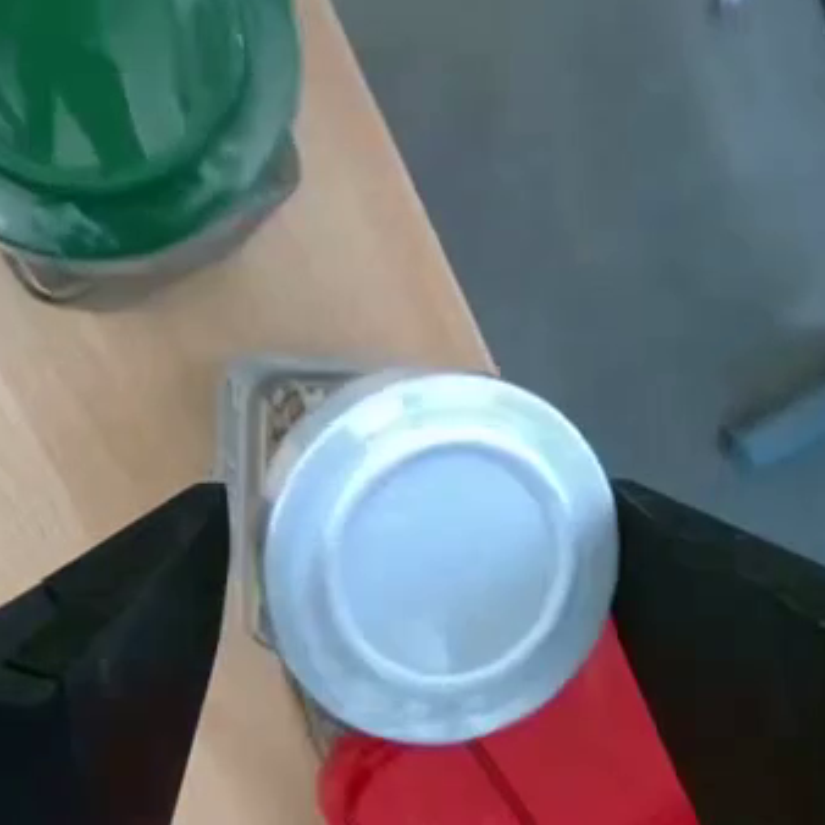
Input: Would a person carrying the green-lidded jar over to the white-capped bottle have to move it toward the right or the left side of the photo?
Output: right
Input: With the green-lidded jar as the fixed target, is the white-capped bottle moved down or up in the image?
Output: up
